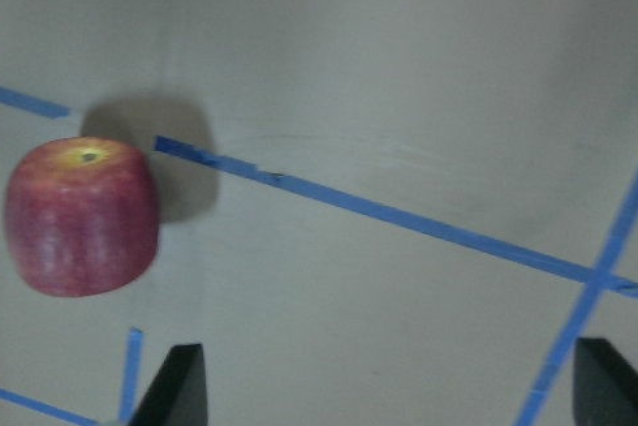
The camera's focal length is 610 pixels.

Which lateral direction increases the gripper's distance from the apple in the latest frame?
Right
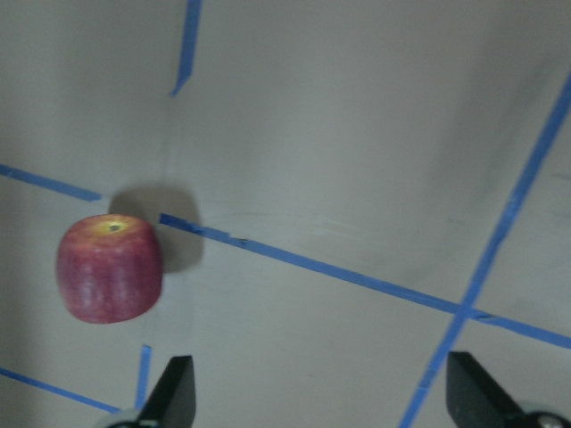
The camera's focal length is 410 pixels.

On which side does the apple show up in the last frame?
Left
